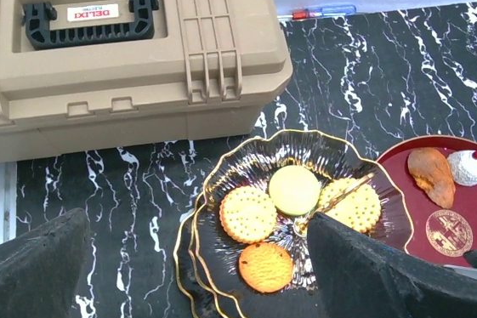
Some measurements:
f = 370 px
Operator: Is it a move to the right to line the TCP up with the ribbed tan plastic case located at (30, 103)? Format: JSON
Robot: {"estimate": false}
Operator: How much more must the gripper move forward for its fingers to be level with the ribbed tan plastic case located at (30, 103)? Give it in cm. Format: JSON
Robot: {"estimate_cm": 23.2}
